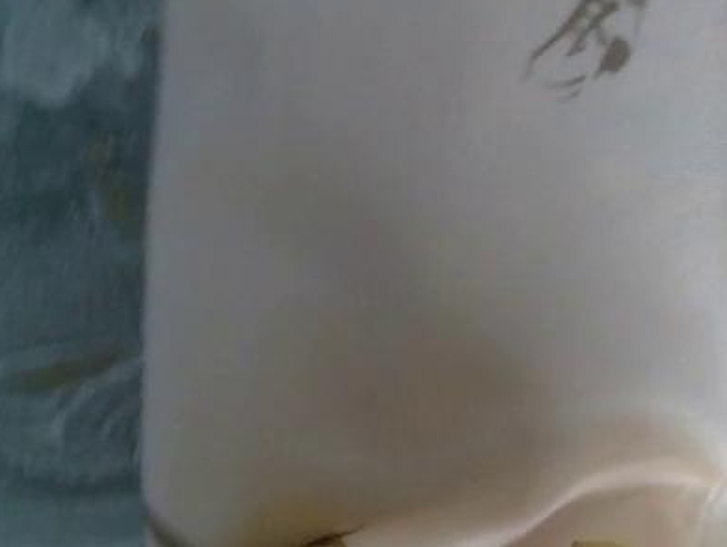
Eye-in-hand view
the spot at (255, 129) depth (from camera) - 3.2 inches
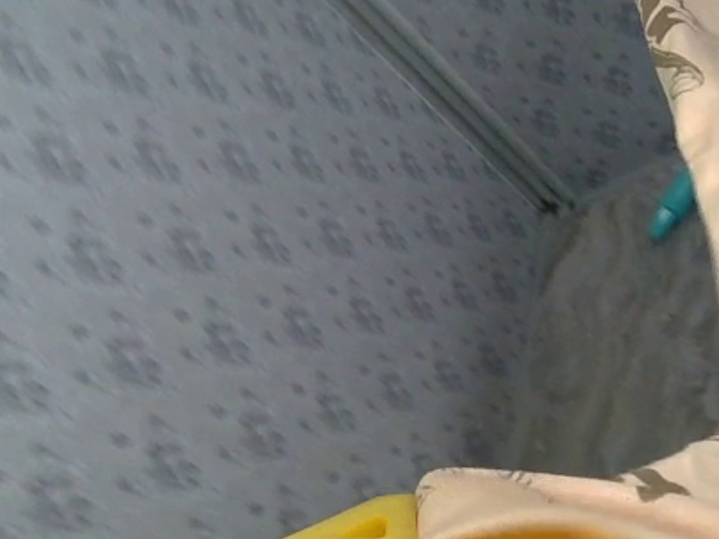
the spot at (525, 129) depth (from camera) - 38.7 inches
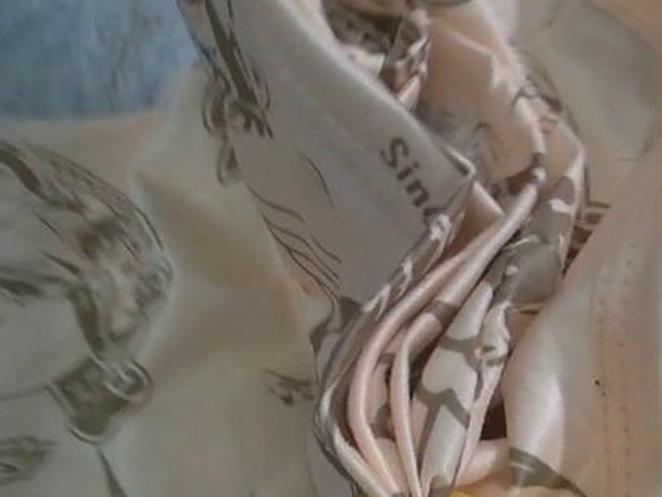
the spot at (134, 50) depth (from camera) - 11.3 inches
